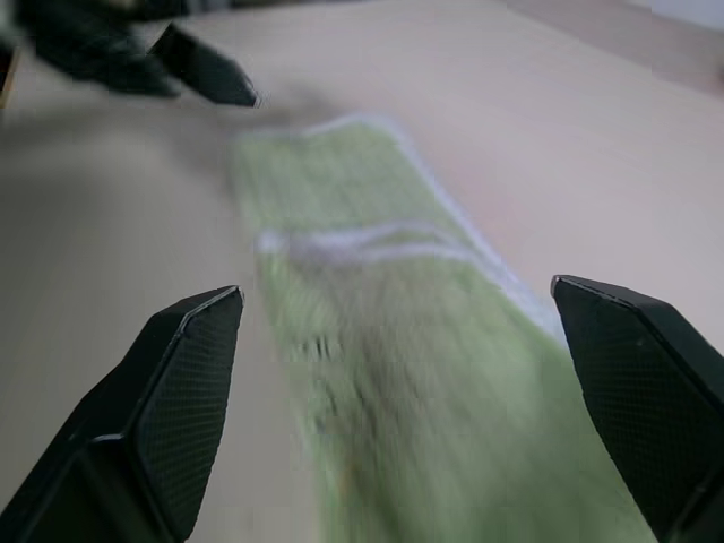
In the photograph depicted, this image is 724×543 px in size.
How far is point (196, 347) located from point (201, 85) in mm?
209

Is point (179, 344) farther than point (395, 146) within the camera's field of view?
No

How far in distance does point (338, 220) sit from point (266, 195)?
5.2cm

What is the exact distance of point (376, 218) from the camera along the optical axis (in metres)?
0.258

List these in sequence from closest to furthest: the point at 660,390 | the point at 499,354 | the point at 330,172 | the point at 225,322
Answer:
1. the point at 660,390
2. the point at 225,322
3. the point at 499,354
4. the point at 330,172

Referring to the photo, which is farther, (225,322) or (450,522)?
(450,522)

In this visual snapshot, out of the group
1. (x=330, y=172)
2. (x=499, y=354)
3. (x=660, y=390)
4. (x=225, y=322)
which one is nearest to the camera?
(x=660, y=390)

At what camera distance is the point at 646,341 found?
6.9 cm

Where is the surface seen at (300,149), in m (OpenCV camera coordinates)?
(-0.039, -0.086, 0.315)

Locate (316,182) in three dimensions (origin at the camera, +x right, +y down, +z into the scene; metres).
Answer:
(-0.026, -0.057, 0.286)

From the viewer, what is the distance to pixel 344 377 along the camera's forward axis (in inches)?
7.15

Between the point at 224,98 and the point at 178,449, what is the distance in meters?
0.221

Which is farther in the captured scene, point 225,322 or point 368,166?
point 368,166

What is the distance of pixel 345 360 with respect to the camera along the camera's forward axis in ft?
0.616

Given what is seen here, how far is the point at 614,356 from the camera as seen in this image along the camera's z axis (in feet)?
0.256

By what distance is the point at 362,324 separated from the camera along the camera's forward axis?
201 millimetres

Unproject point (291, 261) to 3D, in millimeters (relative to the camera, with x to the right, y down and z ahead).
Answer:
(-34, -5, 231)

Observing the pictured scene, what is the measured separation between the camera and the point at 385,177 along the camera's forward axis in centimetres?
29.1

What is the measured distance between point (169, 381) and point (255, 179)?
240 mm

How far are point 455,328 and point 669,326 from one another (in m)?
0.130

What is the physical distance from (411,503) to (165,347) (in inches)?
4.42

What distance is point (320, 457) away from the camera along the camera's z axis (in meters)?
0.158

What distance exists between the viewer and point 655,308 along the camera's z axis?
0.240 ft
